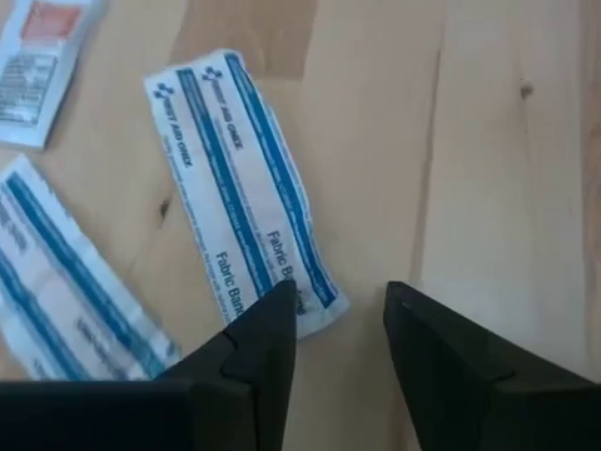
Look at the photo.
Check whether the white-and-blue bandage packet seen at x=234, y=173 sits less than 0.97 inches away from the jaw tips.
no
What's the left-right and up-down distance between where the gripper is pointing and the white-and-blue strip seen at x=323, y=288? Use a full sentence.
Depth aside, aligning with the white-and-blue strip seen at x=323, y=288 needs a move of 0.2 inches to the left and 0.3 inches up.
Camera-to-white-and-blue strip seen at x=323, y=288 range? Use a full sentence.
The estimated depth of the white-and-blue strip seen at x=323, y=288 from the camera is 3.8 inches.
